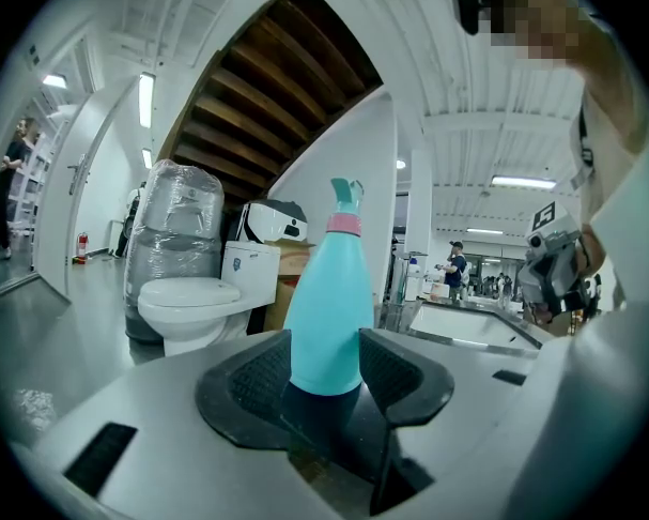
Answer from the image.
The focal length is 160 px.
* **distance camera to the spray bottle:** 0.103 metres.
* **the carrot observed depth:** Can't see any carrot.
